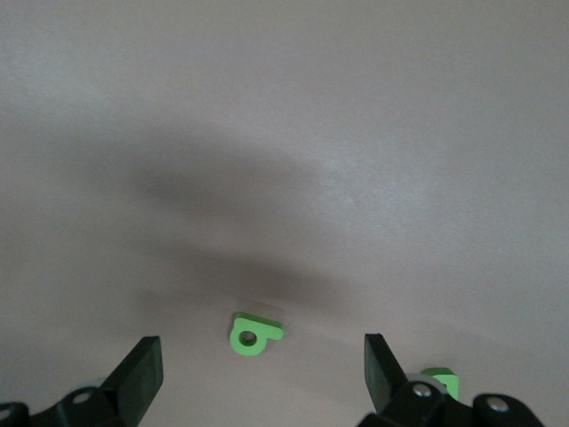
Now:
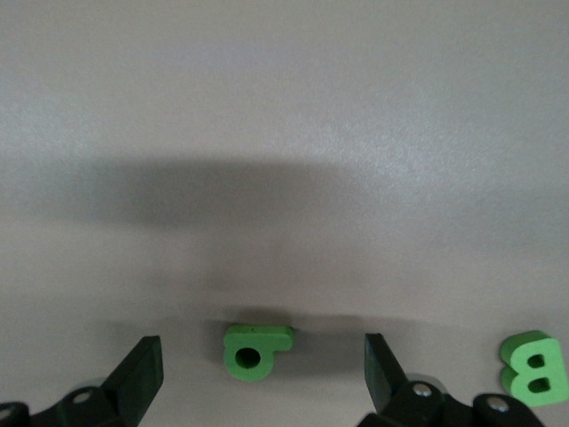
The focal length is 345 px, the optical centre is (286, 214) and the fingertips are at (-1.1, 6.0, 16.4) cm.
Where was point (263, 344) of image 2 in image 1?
[260, 331]
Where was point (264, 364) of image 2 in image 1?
[258, 345]
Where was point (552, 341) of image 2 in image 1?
[454, 377]
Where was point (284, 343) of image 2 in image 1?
[276, 334]
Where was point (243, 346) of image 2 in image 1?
[245, 329]
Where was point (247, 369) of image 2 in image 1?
[245, 346]
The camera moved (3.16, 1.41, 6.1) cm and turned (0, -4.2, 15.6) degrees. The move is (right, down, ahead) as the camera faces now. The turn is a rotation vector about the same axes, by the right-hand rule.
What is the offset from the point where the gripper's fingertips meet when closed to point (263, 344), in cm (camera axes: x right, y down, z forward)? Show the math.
Same point in image 1: (260, 331)
Lens distortion: small
Without the rotation = (260, 331) rotated by (0, 4.2, -15.6) degrees = (317, 330)
Shift in x = 317 - 263 = 54 px
Pixels from centre = 317 - 286 = 31 px
Depth = (focal length * move right - pixels from centre * move ahead) / shift = (345 * 3.16 - 31 * 6.1) / 54 = (1090.2 - 189.1) / 54 = 901.1 / 54 = 16.7 cm
Right of the camera = (x - centre x) * depth / focal length = (263 - 286) * 16.7 / 345 = -1.1 cm
Down from the camera = (y - centre y) * depth / focal length = (344 - 214) * 16.7 / 345 = 6.3 cm
From the fingertips = (right, down, depth) - fingertips = (-1.1, 6.3, 16.7) - (-1.1, 6.0, 16.4) = (0.0, 0.3, 0.3) cm
Would closing now pinch that exact spot? yes
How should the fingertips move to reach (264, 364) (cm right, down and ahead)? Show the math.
Same point in image 1: (258, 345)
Lens distortion: small
Without the rotation = (258, 345) rotated by (0, 4.2, -15.6) degrees = (319, 344)
Shift in x = 319 - 264 = 55 px
Pixels from centre = 319 - 286 = 33 px
Depth = (focal length * move right - pixels from centre * move ahead) / shift = (345 * 3.16 - 33 * 6.1) / 55 = (1090.2 - 201.3) / 55 = 888.9 / 55 = 16.2 cm
Right of the camera = (x - centre x) * depth / focal length = (264 - 286) * 16.2 / 345 = -1.0 cm
Down from the camera = (y - centre y) * depth / focal length = (364 - 214) * 16.2 / 345 = 7.0 cm
From the fingertips = (right, down, depth) - fingertips = (-1.0, 7.0, 16.2) - (-1.1, 6.0, 16.4) = (0.1, 1.0, -0.2) cm
Would closing now pinch that exact spot? maybe
